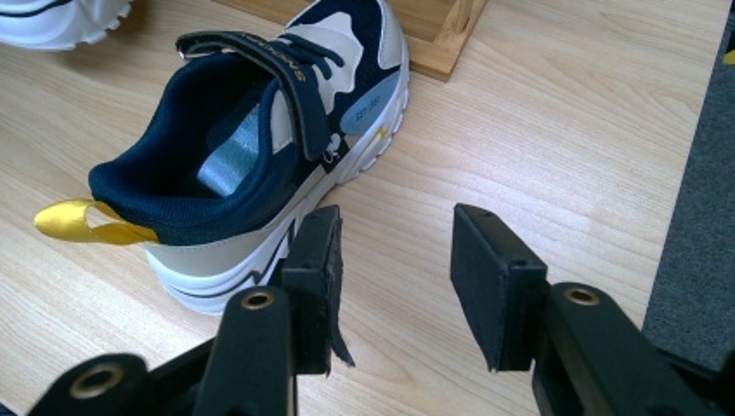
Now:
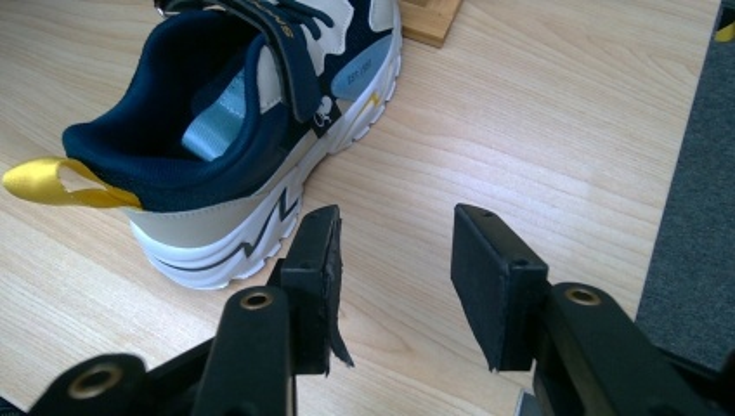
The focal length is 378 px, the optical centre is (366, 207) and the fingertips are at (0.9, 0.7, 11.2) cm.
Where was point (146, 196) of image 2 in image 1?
[163, 232]
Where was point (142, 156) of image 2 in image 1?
[160, 196]
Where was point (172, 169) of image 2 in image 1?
[189, 207]
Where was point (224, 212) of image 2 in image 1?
[236, 244]
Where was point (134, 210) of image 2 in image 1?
[151, 244]
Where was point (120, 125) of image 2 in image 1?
[140, 163]
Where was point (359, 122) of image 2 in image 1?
[367, 153]
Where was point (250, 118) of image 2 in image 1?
[263, 159]
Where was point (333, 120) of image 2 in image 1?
[342, 155]
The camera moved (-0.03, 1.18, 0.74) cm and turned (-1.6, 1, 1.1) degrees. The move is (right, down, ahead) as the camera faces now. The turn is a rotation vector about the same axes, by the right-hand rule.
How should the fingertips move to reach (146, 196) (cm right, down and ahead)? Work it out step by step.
Match in image 1: (163, 232)
Lens distortion: small
With the camera's turn undone = (163, 232) rotated by (1.6, -1, -1.1) degrees = (155, 226)
Shift in y = 226 - 196 = 30 px
Pixels from centre = 226 - 207 = 19 px
Depth = (focal length × move down - pixels from centre × move ahead) / shift = (378 × 1.18 - 19 × 0.74) / 30 = (446.04 - 14.06) / 30 = 431.98 / 30 = 14.4 cm
Right of the camera = (x - centre x) × depth / focal length = (146 - 366) × 14.4 / 378 = -8.4 cm
Down from the camera = (y - centre y) × depth / focal length = (196 - 207) × 14.4 / 378 = -0.4 cm
Offset = (right, down, depth) - fingertips = (-8.4, -0.4, 14.4) - (0.9, 0.7, 11.2) = (-9.3, -1.1, 3.2) cm
If I closed now, would that point be between the fingertips? no
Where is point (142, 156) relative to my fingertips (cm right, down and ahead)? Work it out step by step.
Match in image 1: (160, 196)
Lens distortion: small
With the camera's turn undone = (160, 196) rotated by (1.6, -1, -1.1) degrees = (151, 189)
Shift in y = 189 - 156 = 33 px
Pixels from centre = 189 - 207 = -18 px
Depth = (focal length × move down - pixels from centre × move ahead) / shift = (378 × 1.18 - (-18) × 0.74) / 33 = (446.04 - (-13.32)) / 33 = 459.36 / 33 = 13.9 cm
Right of the camera = (x - centre x) × depth / focal length = (142 - 366) × 13.9 / 378 = -8.2 cm
Down from the camera = (y - centre y) × depth / focal length = (156 - 207) × 13.9 / 378 = -1.9 cm
Offset = (right, down, depth) - fingertips = (-8.2, -1.9, 13.9) - (0.9, 0.7, 11.2) = (-9.1, -2.6, 2.7) cm
If I closed now, would that point be between the fingertips? no
